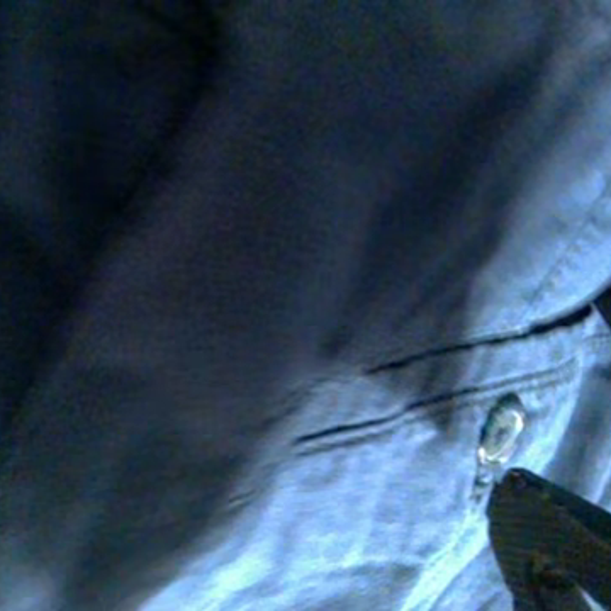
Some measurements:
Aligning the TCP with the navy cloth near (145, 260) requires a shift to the left.
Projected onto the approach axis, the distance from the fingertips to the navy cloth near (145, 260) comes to 0.9 centimeters.
